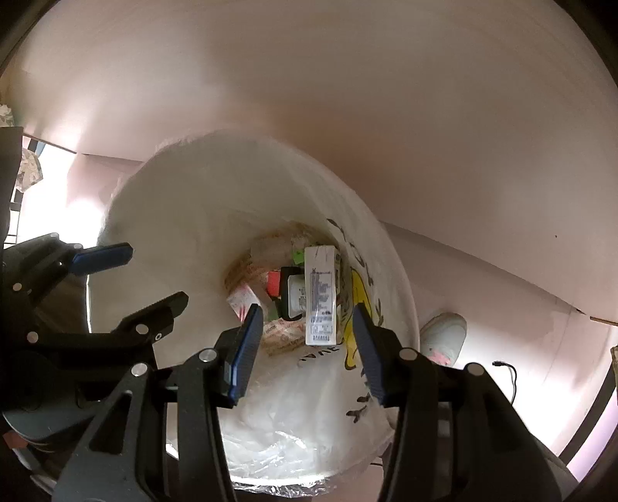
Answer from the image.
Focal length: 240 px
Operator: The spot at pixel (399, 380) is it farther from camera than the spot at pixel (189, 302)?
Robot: no
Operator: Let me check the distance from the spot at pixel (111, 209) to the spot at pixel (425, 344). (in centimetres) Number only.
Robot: 42.7
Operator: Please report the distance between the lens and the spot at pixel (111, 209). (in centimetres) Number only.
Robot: 12.6
